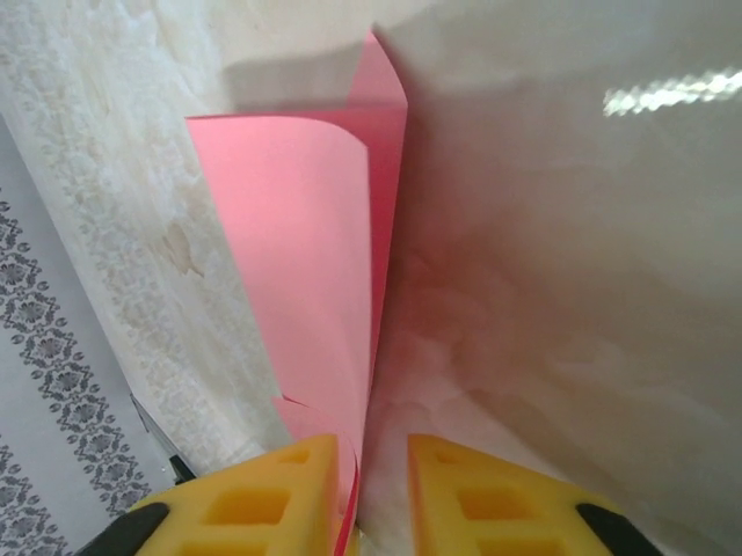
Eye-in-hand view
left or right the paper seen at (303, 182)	left
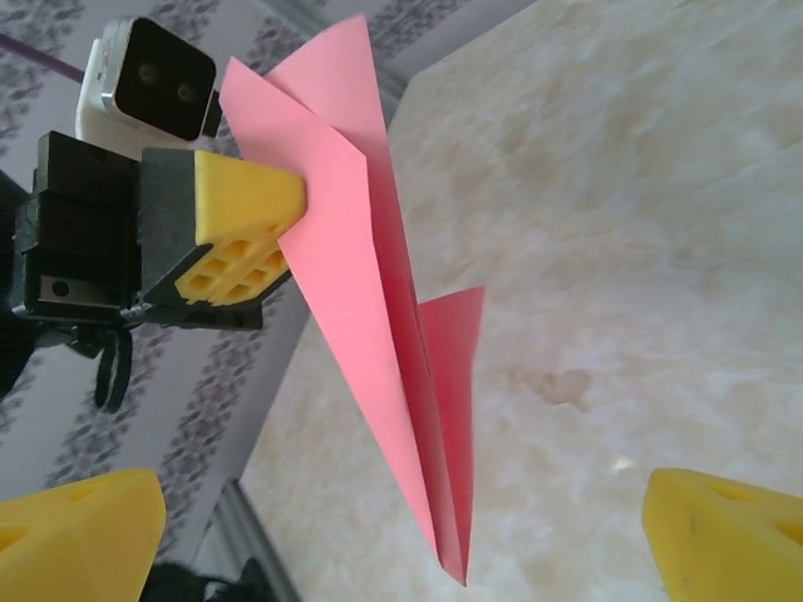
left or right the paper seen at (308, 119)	left
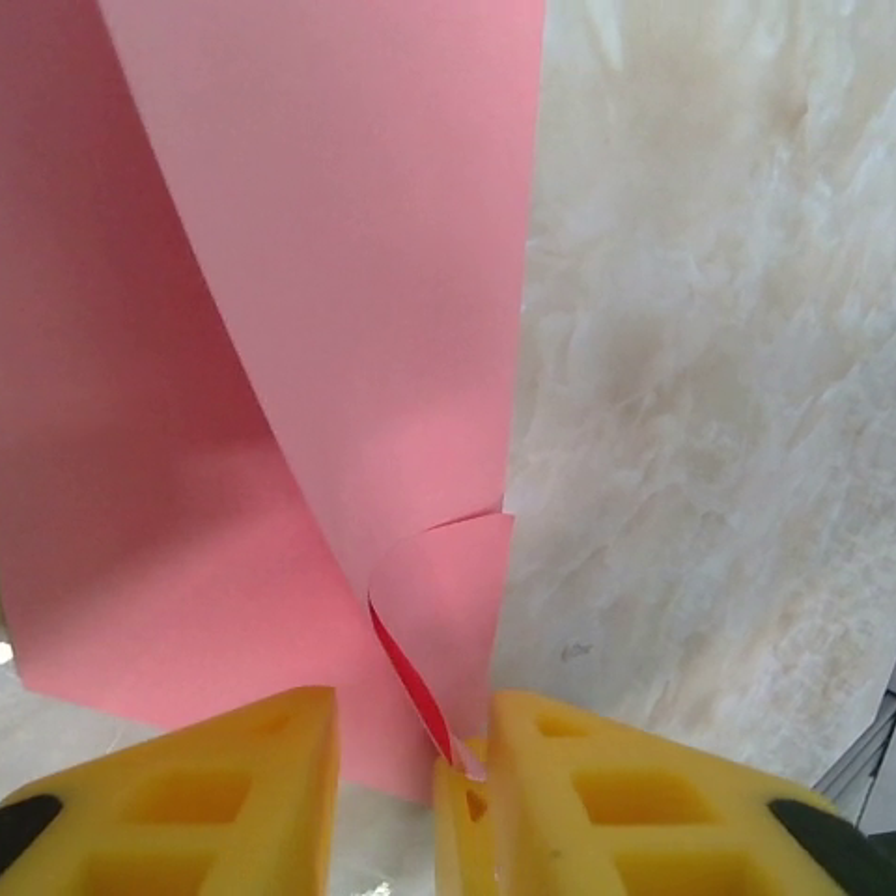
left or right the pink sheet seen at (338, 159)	left
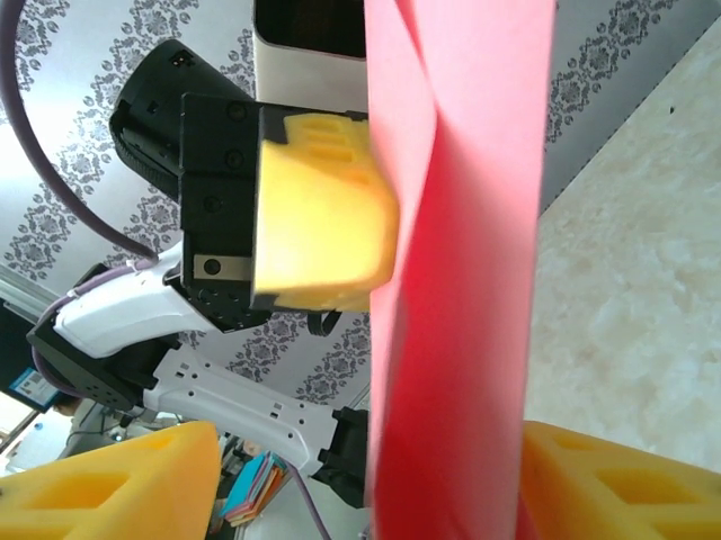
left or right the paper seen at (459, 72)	right
